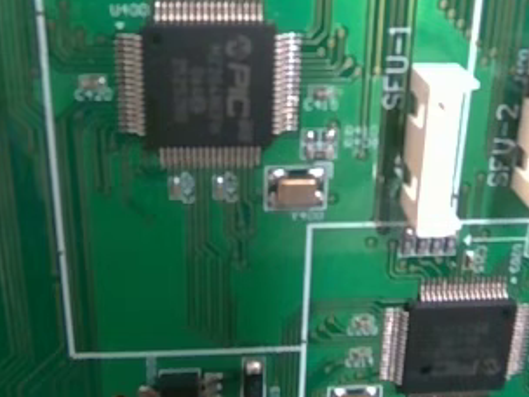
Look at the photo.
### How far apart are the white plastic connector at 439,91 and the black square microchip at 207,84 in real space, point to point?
around 1.7 cm

